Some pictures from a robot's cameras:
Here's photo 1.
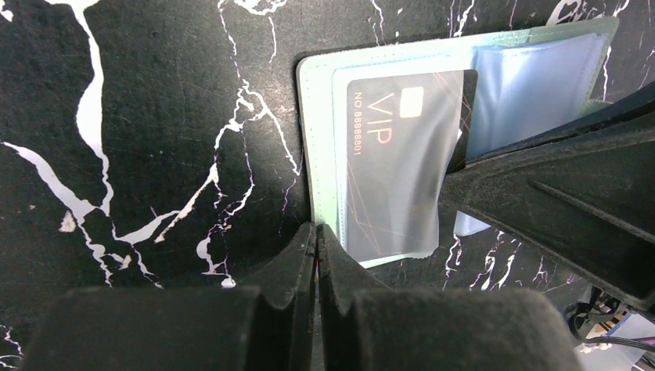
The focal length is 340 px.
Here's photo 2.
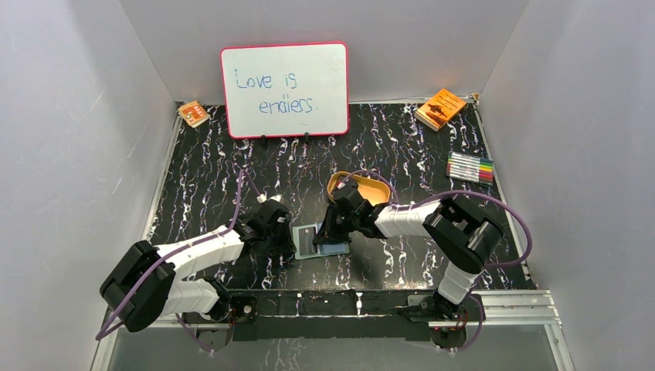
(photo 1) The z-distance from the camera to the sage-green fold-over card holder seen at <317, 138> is 0.129 m.
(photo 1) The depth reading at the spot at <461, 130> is 0.152 m.
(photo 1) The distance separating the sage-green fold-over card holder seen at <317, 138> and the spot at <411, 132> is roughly 0.041 m.
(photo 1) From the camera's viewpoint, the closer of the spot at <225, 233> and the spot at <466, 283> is the spot at <225, 233>.
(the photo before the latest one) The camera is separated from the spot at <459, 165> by 0.161 m.
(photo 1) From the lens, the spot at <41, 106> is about 0.091 m away.
